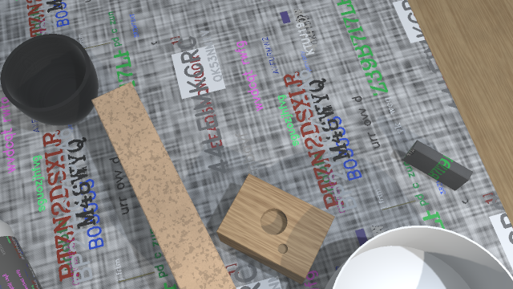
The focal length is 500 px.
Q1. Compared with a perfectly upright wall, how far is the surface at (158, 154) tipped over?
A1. about 90°

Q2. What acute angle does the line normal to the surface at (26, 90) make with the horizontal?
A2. about 15°

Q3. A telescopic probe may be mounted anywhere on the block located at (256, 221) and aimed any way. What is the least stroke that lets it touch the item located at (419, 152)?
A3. about 0.100 metres

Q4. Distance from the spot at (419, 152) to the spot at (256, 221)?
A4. about 0.163 metres

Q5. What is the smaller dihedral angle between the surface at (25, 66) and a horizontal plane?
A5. about 84°

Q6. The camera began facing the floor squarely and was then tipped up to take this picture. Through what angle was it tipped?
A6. about 22°

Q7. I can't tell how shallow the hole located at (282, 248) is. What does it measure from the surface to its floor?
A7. about 0.004 metres

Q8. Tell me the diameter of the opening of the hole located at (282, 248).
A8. about 0.008 metres

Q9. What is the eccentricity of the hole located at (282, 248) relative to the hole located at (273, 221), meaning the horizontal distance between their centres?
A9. about 0.024 metres

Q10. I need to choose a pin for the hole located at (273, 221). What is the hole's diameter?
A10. about 0.023 metres

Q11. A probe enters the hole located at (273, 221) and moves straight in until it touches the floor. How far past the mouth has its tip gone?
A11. about 0.009 metres

